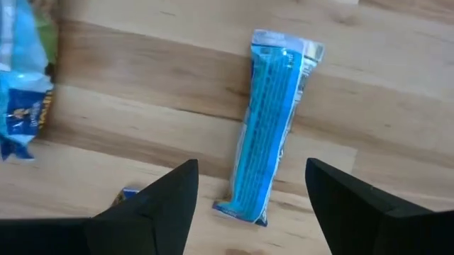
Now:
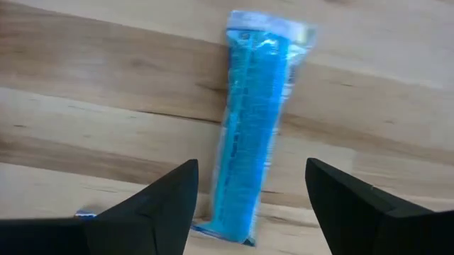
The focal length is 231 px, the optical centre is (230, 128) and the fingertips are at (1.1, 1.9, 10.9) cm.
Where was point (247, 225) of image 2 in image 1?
[261, 208]
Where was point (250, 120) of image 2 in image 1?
[266, 120]
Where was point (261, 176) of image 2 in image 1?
[274, 166]
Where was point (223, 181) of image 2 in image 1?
[242, 168]
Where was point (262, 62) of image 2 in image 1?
[279, 73]
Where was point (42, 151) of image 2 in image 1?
[98, 138]
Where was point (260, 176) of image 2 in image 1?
[273, 167]
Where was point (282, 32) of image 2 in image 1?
[296, 48]
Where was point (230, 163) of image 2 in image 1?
[249, 154]
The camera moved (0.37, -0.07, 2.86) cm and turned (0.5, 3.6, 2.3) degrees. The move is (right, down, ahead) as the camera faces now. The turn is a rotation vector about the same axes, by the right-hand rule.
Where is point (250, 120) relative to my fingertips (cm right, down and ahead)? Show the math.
Same point in image 1: (266, 120)
Lens distortion: small
Without the rotation = (266, 120) rotated by (-0.5, -3.6, -2.3) degrees = (251, 121)
Shift in x = 251 - 250 = 1 px, too small to triangulate
Estimated depth ~ 11.7 cm
Right of the camera = (x - centre x) * depth / focal length = (250 - 230) * 11.7 / 231 = 1.0 cm
Down from the camera = (y - centre y) * depth / focal length = (120 - 128) * 11.7 / 231 = -0.4 cm
From the fingertips = (right, down, depth) - fingertips = (1.0, -0.4, 11.7) - (1.1, 1.9, 10.9) = (-0.1, -2.3, 0.8) cm
Between the fingers? no
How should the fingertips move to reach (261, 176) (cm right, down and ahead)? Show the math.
Same point in image 1: (274, 166)
Lens distortion: small
Without the rotation = (274, 166) rotated by (-0.5, -3.6, -2.3) degrees = (261, 166)
Shift in y = 166 - 176 = -10 px
Pixels from centre = 166 - 128 = 38 px
Depth = (focal length * move down - pixels from centre * move ahead) / shift = (231 * (-0.07) - 38 * 2.86) / (-10) = (-16.17 - 108.68) / (-10) = -124.85 / (-10) = 12.5 cm
Right of the camera = (x - centre x) * depth / focal length = (261 - 230) * 12.5 / 231 = 1.7 cm
Down from the camera = (y - centre y) * depth / focal length = (176 - 128) * 12.5 / 231 = 2.6 cm
From the fingertips = (right, down, depth) - fingertips = (1.7, 2.6, 12.5) - (1.1, 1.9, 10.9) = (0.6, 0.7, 1.6) cm
Between the fingers? maybe
